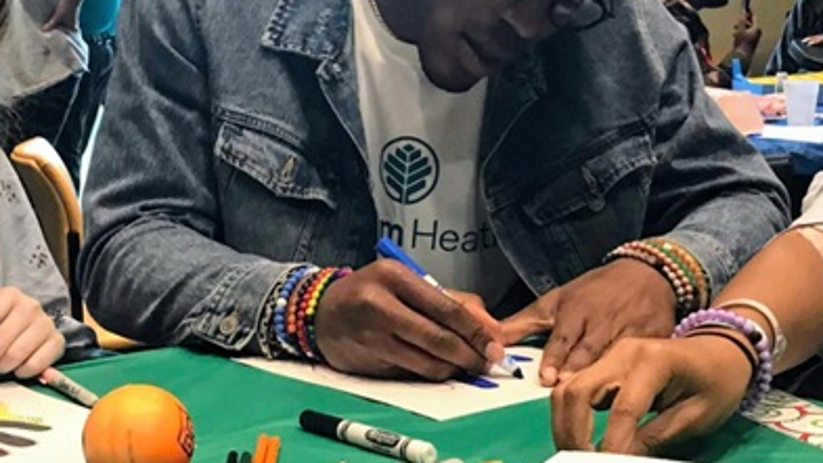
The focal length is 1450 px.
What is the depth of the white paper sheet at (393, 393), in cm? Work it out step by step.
Edge pixels: (236, 362), (540, 350)
Physical size ≈ 25.0 cm
Size in the image = √((540 - 236)² + (362 - 350)²) = 304 px
Distance from the camera = focal length × physical size / size in the image = 1450 × 25.0 / 304 = 119.2 cm
